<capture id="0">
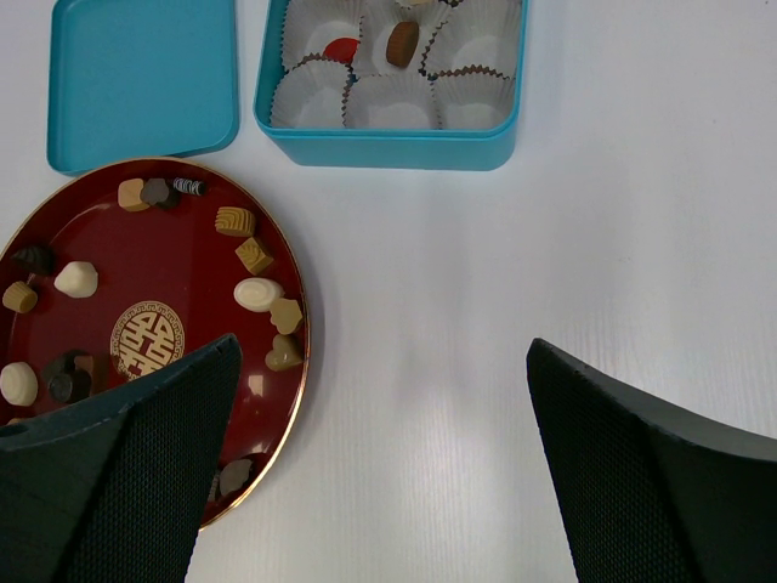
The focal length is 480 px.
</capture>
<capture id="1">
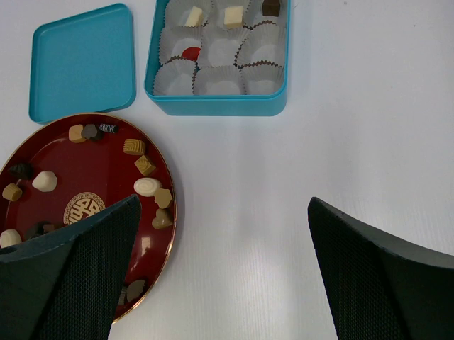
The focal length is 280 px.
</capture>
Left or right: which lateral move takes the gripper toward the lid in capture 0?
Left.
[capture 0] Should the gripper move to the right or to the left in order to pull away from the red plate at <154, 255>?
Right.
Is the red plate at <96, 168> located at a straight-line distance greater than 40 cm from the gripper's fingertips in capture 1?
No.
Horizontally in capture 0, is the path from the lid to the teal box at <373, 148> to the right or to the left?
Right.
